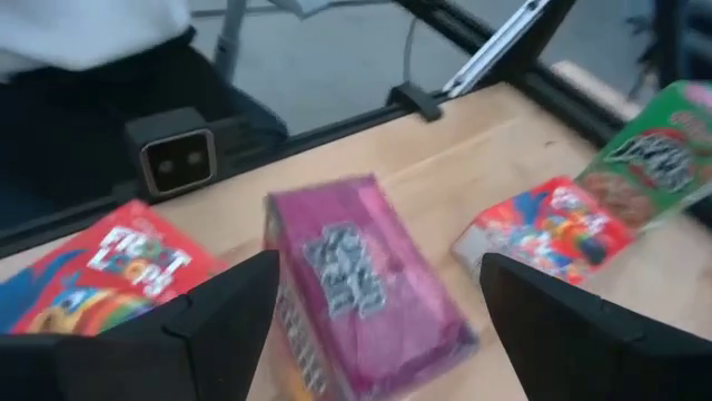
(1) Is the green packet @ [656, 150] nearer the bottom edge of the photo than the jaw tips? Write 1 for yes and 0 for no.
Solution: 0.
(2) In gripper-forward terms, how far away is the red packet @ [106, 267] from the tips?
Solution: 5.3 cm forward.
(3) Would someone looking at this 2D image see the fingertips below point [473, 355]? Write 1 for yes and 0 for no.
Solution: 0.
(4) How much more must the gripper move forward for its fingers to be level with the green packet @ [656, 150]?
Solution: 19.6 cm in the pointing direction.
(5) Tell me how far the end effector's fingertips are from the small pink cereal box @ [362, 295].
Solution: That's about 1.3 cm.
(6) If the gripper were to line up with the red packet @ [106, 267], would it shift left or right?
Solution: Should be left.
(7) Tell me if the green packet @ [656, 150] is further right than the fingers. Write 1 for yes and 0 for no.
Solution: 1
